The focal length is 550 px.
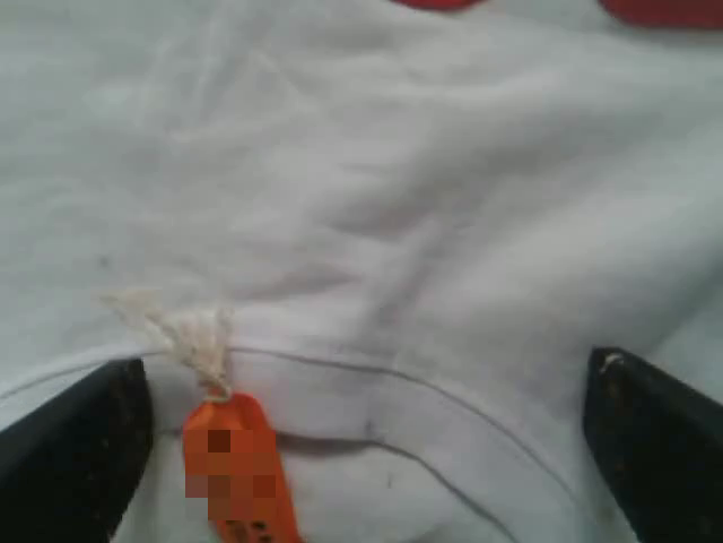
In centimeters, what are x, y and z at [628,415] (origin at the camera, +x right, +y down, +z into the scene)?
(4.9, 3.1, 10.2)

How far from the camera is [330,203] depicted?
0.123m

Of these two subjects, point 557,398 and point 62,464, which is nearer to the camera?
point 62,464

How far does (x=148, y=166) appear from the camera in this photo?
12.5 cm

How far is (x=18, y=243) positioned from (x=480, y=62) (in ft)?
0.365

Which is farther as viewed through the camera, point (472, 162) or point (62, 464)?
point (472, 162)

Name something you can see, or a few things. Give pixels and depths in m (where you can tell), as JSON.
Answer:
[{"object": "orange tag", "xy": [236, 470], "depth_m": 0.118}, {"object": "short pale string", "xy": [185, 334]}]

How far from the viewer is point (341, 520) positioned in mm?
133

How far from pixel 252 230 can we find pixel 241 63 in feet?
0.118

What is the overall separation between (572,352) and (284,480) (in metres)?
0.070

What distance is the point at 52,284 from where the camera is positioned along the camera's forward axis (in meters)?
0.130

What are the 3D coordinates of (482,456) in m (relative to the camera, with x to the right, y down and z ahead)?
(0.029, 0.049, 0.130)

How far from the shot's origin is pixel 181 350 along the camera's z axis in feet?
0.403

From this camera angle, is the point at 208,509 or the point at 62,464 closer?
the point at 62,464

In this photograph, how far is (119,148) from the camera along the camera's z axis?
0.125 m

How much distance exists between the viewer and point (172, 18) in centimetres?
11.9

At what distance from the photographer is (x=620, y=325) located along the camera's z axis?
0.123 m

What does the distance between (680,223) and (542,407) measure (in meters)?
0.050
